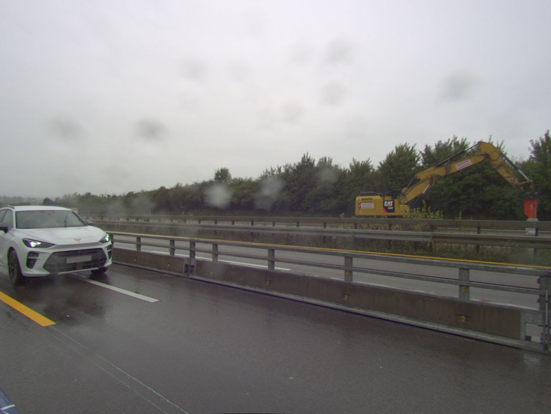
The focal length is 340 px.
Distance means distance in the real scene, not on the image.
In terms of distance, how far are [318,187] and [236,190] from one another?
47.6 ft

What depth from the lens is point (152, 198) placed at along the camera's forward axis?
6683 centimetres

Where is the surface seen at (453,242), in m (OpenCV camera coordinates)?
(5.45, 1.05, 10.98)

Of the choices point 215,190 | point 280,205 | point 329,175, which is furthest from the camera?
point 215,190

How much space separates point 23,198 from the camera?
37515 mm

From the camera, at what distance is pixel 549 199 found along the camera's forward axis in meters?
29.5

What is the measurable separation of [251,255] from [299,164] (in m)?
34.6

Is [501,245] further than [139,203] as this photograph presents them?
No

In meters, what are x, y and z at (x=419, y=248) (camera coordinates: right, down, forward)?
(4.87, 1.35, 12.02)

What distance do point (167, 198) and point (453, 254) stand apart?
58.0 meters

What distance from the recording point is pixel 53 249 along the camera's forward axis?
6.89 metres

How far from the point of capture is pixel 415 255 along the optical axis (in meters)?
11.6

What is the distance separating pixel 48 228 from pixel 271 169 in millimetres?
41809

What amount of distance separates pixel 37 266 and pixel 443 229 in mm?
11338

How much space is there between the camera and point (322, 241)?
14199 millimetres

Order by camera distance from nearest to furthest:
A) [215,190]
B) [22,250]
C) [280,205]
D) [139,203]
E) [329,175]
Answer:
1. [22,250]
2. [329,175]
3. [280,205]
4. [215,190]
5. [139,203]

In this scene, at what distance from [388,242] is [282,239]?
4744 mm

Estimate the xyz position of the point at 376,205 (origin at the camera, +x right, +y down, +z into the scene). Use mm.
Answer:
(7201, -100, 25103)

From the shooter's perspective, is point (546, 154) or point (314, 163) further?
point (314, 163)

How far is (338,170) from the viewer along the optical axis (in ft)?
140

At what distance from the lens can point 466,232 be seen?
11254 mm

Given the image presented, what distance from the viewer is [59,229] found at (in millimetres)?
7500

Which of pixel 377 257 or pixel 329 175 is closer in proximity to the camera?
pixel 377 257
